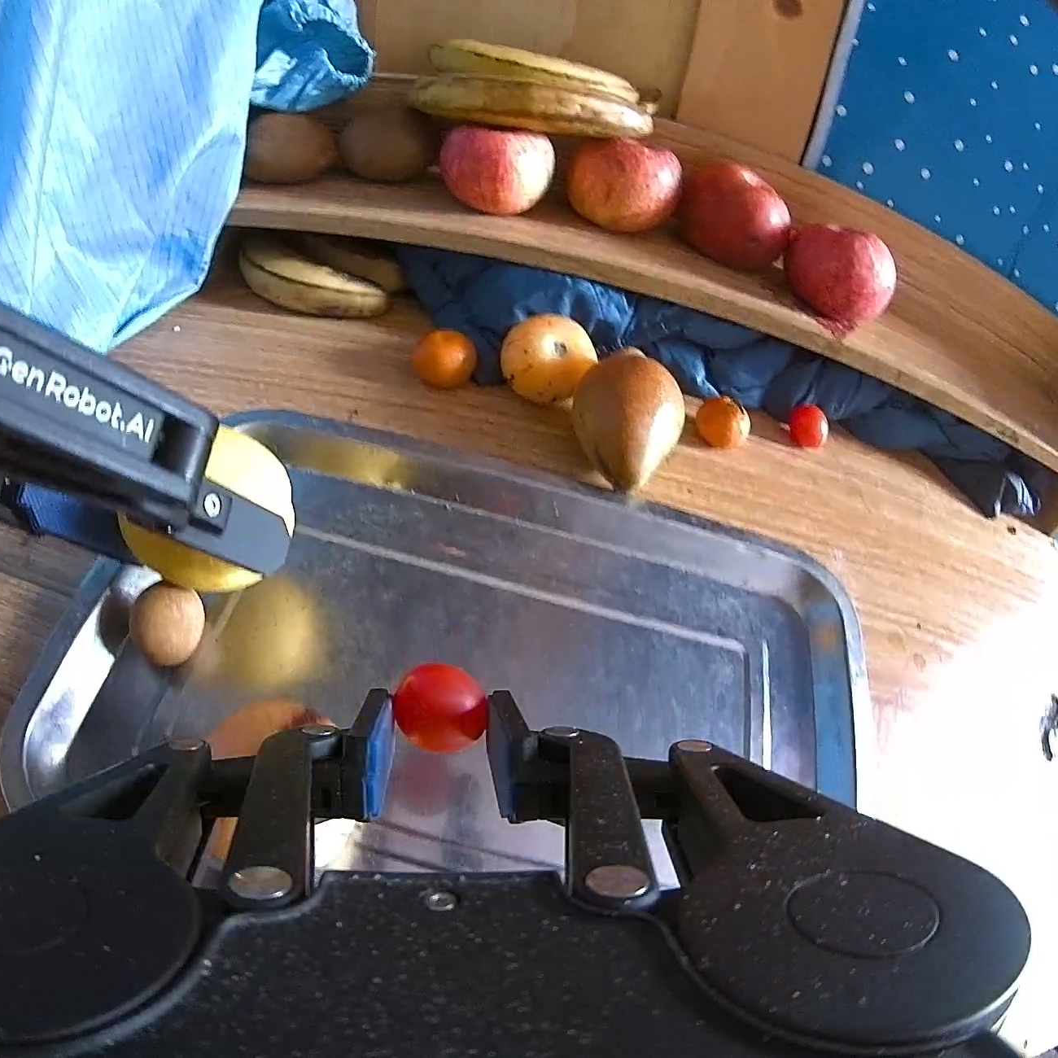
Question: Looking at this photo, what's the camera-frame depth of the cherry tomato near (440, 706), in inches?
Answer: Approximately 5.2 in.

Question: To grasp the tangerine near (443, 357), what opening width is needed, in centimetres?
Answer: Approximately 3.2 cm.

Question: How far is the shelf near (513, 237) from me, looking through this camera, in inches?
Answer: Approximately 11.5 in.

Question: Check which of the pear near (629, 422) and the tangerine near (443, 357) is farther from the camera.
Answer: The tangerine.

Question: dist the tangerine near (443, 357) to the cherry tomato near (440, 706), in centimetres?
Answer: Approximately 20.7 cm.

